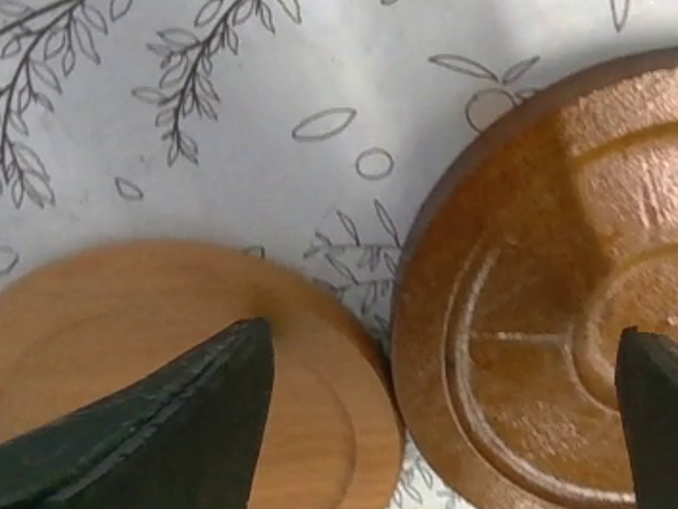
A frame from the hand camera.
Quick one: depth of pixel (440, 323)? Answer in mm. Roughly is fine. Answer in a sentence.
It's 151 millimetres away.
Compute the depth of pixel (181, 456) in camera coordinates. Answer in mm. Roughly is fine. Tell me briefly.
Looks like 104 millimetres.
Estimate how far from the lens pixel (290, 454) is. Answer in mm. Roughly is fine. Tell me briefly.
Maybe 171 millimetres.
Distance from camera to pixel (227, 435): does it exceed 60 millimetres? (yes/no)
yes
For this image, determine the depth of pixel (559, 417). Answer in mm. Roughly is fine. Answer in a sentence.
It's 163 millimetres away.
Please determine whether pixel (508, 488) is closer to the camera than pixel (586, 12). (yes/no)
no
